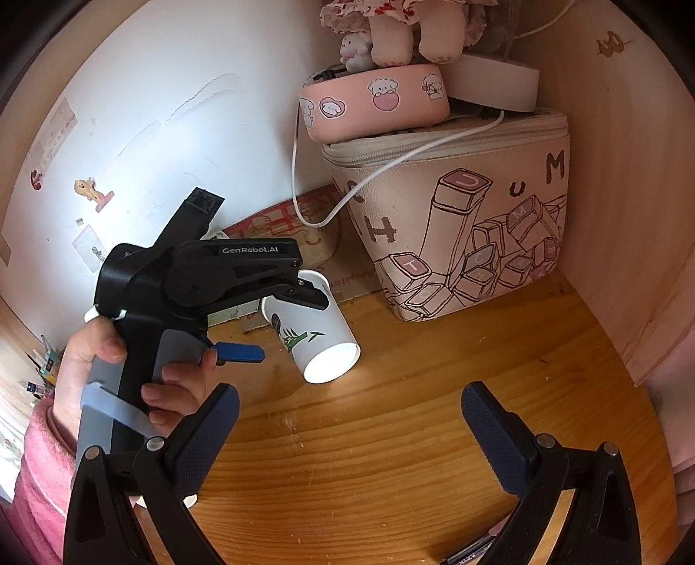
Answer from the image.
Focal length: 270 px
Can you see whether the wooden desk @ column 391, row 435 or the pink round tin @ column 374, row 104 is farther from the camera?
The wooden desk.
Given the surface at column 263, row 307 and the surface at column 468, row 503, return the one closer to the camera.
The surface at column 468, row 503.
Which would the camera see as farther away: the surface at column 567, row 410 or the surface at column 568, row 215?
The surface at column 568, row 215.
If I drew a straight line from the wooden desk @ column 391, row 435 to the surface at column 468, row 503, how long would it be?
Roughly 82 millimeters.
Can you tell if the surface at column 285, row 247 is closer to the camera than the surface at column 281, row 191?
Yes.
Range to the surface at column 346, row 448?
Roughly 192 millimeters.
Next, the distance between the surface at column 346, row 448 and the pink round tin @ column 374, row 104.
Roughly 248 millimeters.
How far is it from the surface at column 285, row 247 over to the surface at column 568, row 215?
Roughly 245 millimeters.
